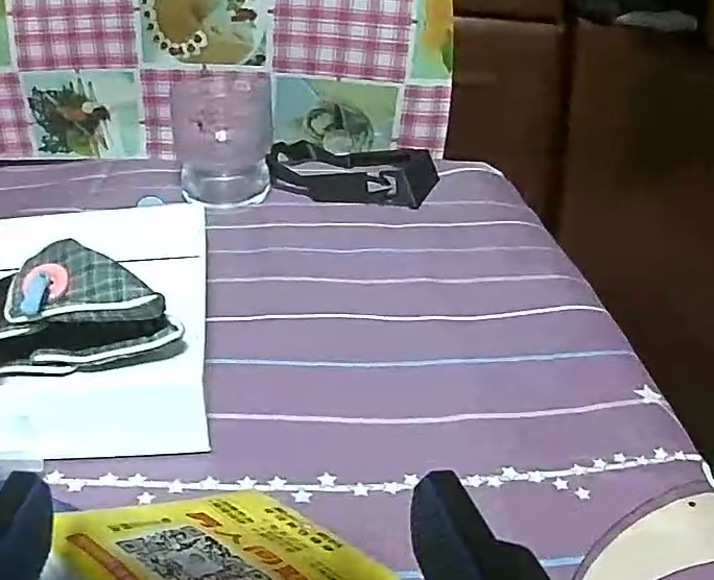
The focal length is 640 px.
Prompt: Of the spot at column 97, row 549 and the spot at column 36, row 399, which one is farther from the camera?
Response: The spot at column 36, row 399

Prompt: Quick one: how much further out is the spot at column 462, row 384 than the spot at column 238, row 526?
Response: 12.6 centimeters

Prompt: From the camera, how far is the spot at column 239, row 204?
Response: 50.1 centimeters

